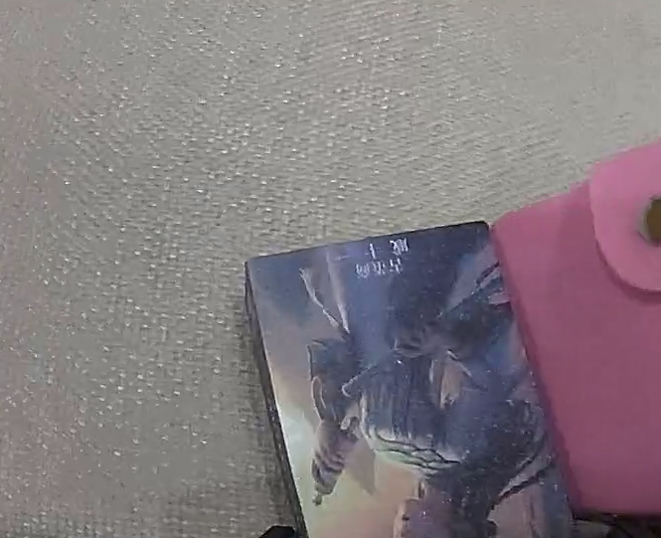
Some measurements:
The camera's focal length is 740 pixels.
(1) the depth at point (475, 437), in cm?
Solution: About 14.7 centimetres.
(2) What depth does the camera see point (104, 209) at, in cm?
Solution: About 16.9 centimetres.
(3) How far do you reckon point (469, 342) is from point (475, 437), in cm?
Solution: About 2.0 centimetres.
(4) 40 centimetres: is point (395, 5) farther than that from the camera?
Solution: No.
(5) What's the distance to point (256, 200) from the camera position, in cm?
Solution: About 17.6 centimetres.
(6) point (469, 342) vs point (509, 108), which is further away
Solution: Point (509, 108).
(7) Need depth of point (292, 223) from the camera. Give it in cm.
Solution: About 17.6 centimetres.
